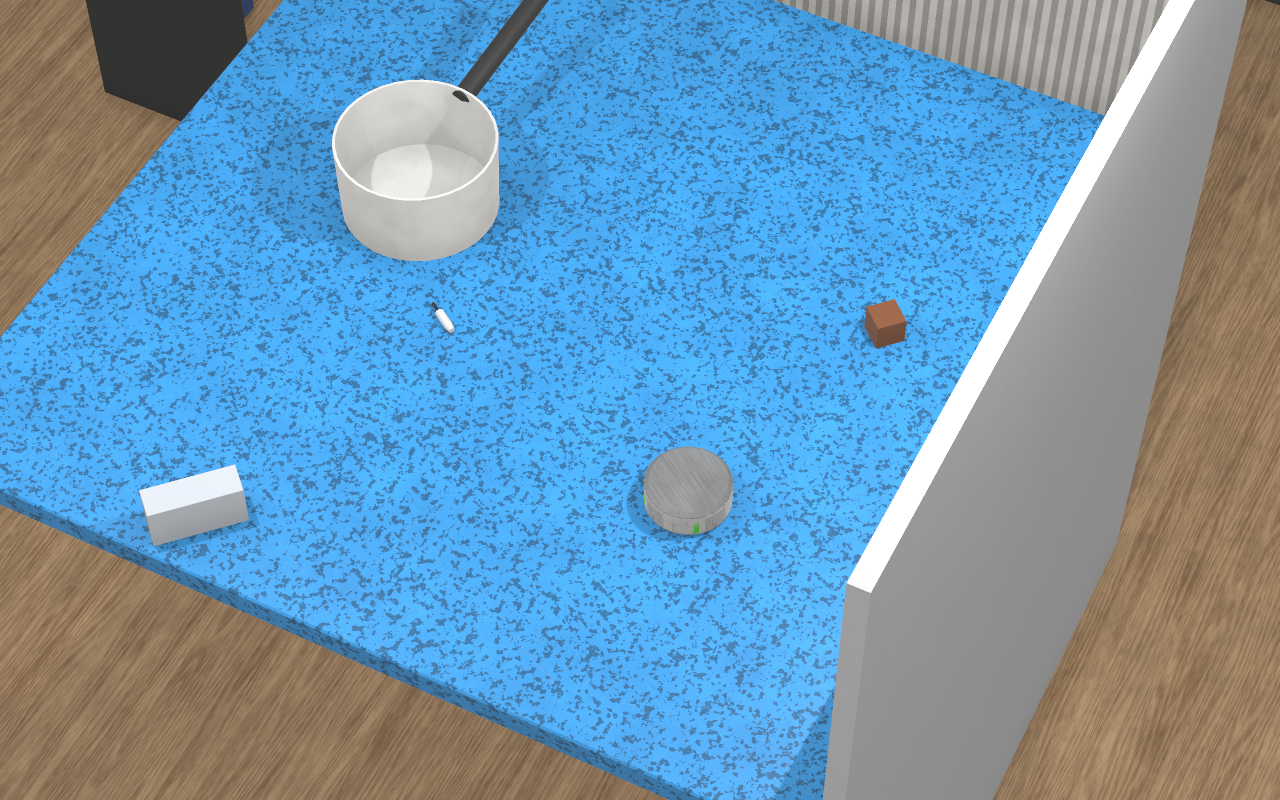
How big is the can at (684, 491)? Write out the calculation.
True size ≈ 8.3 cm
Endpoints: (644, 491), (732, 491)
Size in the image = 732 - 644 = 88 px
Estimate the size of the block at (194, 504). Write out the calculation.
True size ≈ 9.3 cm
Endpoints: (146, 518), (243, 491)
Size in the image = √((243 - 146)² + (518 - 491)²) = 101 px
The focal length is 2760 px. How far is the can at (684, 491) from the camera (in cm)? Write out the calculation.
Distance from the camera = focal length × true size / size in the image = 2760 × 8.3 / 88 = 260.3 cm
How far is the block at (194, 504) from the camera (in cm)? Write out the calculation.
Distance from the camera = focal length × true size / size in the image = 2760 × 9.3 / 101 = 254.1 cm
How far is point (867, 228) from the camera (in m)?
2.871
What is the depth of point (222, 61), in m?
3.997
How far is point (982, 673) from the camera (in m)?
2.814
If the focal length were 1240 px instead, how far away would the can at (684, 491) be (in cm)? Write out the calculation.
Distance from the camera = focal length × true size / size in the image = 1240 × 8.3 / 88 = 117.0 cm
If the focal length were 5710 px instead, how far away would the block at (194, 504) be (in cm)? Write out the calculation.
Distance from the camera = focal length × true size / size in the image = 5710 × 9.3 / 101 = 525.8 cm
